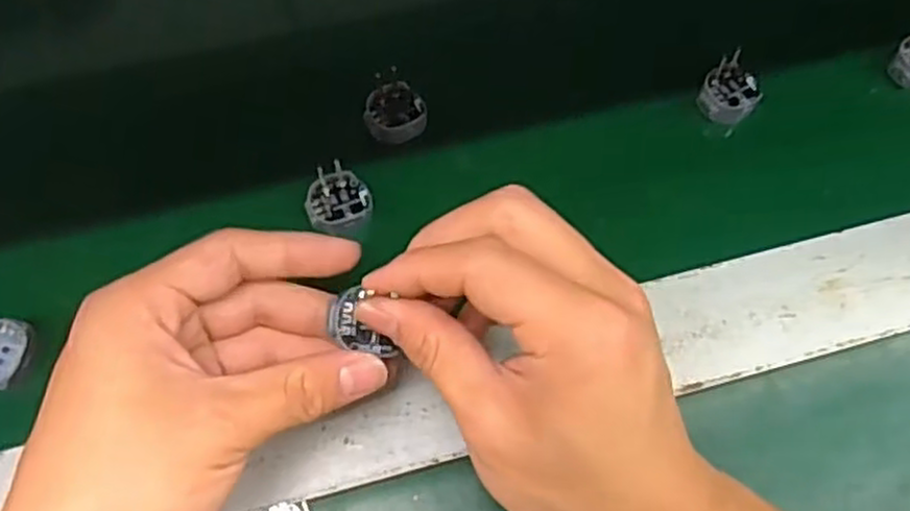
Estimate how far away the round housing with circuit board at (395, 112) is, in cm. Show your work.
Opposite edges: (363, 112), (427, 112)
True span ≈ 3.0 cm
Apparent span = 427 − 363 = 64 px
Focal length ≈ 790 px
Distance = focal length × true span / apparent span = 790 × 3.0 / 64 = 37.0 cm
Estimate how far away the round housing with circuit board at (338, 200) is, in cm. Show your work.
Opposite edges: (338, 159), (338, 237)
True span ≈ 3.5 cm
Apparent span = 237 − 159 = 78 px
Distance = focal length × true span / apparent span = 790 × 3.5 / 78 = 35.4 cm
